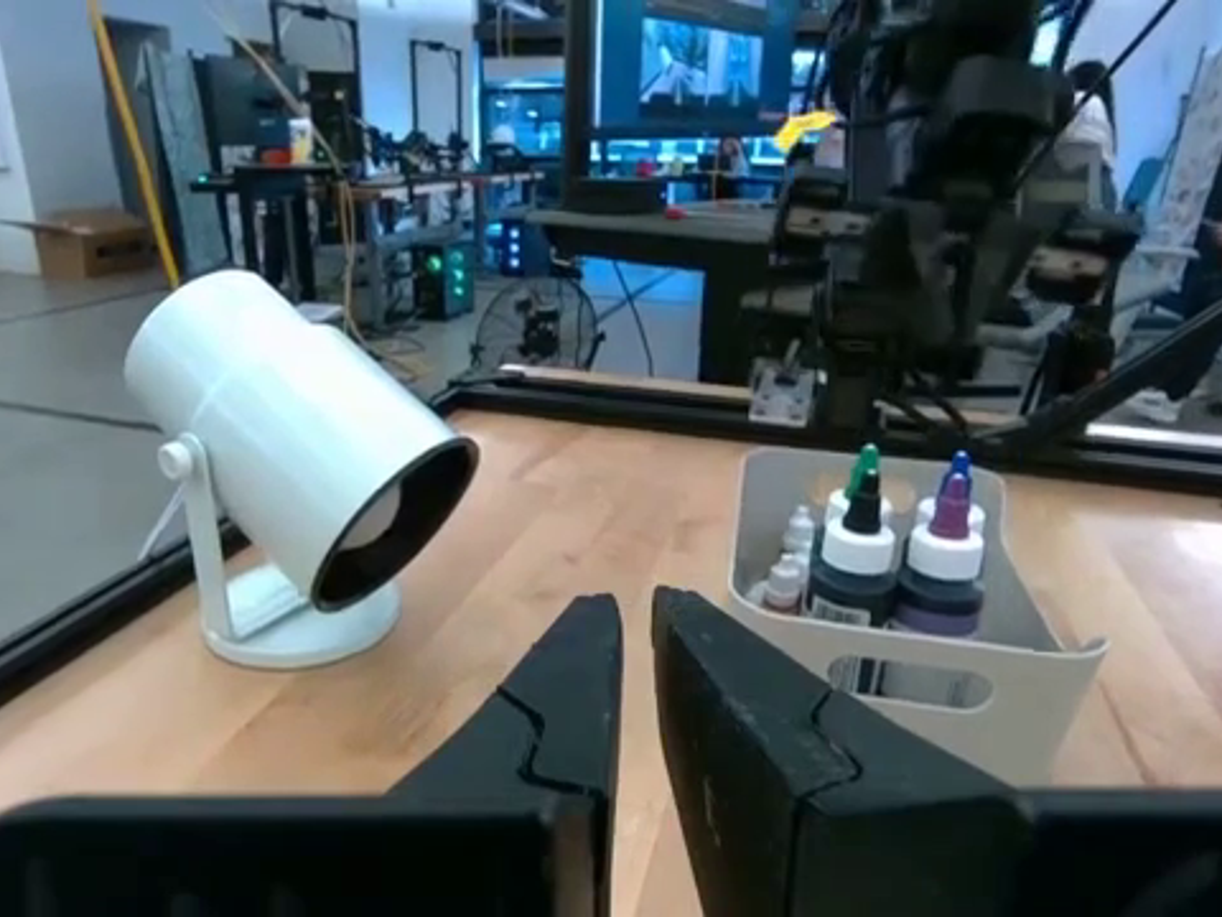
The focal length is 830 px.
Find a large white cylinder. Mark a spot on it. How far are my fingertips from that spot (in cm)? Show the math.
Where the fingertips would meet: pixel (628, 612), depth ~ 11.0 cm
Large white cylinder: pixel (306, 472), depth ~ 36.6 cm
Ahead = object depth - fingertip depth = 36.6 - 11.0 = 25.6 cm
Right of the fingertips ~ -11.8 cm
Down from the fingertips ~ -1.7 cm
Total distance = sqrt(ahead**2 + right**2 + down**2) = sqrt(25.6**2 + (-11.8)**2 + (-1.7)**2) = 28.2 cm
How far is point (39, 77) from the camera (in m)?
4.985
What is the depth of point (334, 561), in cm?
40.3
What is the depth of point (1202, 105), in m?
3.565
